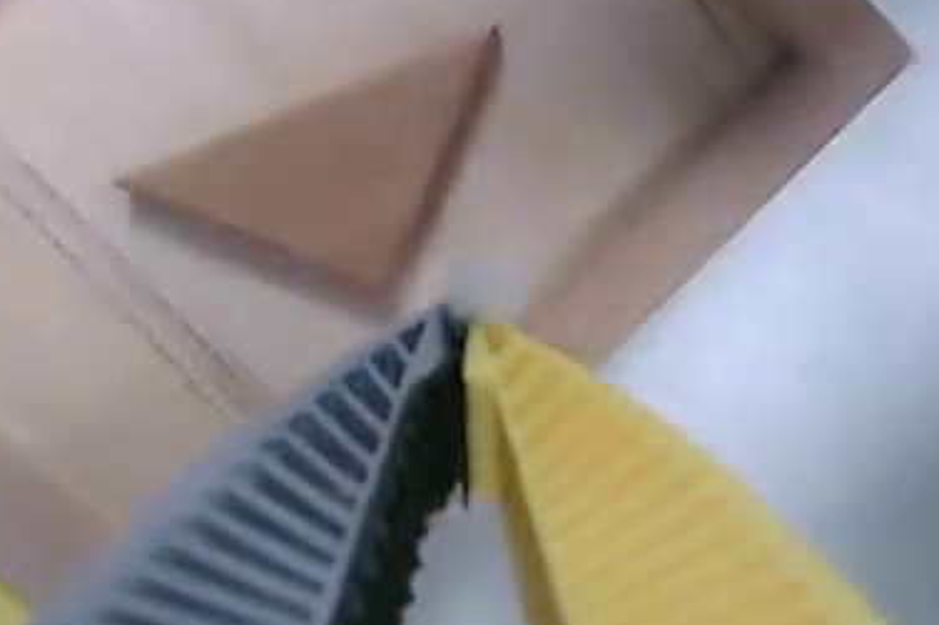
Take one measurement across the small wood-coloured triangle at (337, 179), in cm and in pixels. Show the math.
True size ≈ 2.7 cm
Edge pixels: (306, 102), (386, 299)
Size in pixels = √((386 − 306)² + (299 − 102)²) = 213 px
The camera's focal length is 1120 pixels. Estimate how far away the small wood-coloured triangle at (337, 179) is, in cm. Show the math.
Depth = focal length × true size ÷ size in pixels = 1120 × 2.7 ÷ 213 = 14.2 cm
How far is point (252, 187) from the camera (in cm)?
14.1
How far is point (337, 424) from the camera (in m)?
0.105
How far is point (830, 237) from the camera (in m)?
0.146
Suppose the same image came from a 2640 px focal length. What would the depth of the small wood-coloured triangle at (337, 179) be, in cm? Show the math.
Depth = focal length × true size ÷ size in pixels = 2640 × 2.7 ÷ 213 = 33.5 cm
